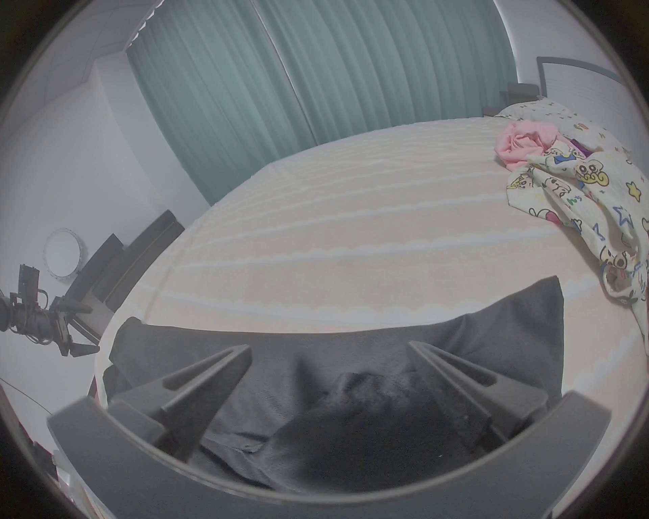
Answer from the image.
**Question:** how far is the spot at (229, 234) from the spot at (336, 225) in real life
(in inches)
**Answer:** Estimated: 11.3in.

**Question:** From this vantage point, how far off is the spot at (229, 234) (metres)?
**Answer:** It's about 0.389m away.

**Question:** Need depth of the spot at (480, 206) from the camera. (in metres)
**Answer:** Around 0.170m.

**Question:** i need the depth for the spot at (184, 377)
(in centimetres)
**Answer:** 4.7cm from the camera.

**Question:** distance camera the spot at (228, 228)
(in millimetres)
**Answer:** The spot at (228, 228) sits about 424mm away.

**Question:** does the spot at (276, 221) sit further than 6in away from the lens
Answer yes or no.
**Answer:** yes

